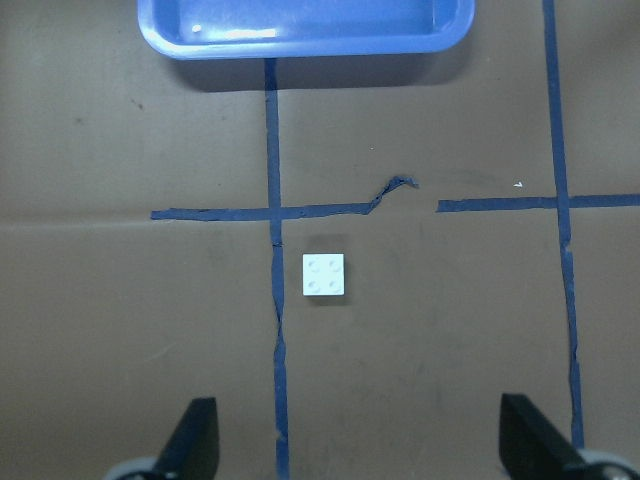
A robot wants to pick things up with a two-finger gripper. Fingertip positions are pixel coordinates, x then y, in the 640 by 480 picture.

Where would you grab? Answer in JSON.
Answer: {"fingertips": [[291, 274], [356, 274]]}

